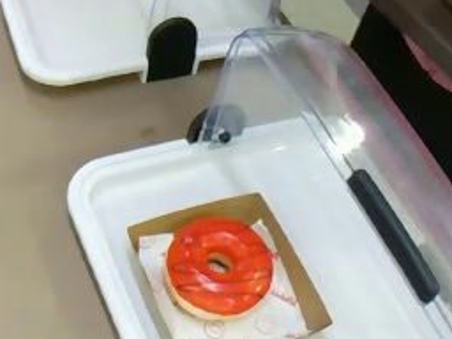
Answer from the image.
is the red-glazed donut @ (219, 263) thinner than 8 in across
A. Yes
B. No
A
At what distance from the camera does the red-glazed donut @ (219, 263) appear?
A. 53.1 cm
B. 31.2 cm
A
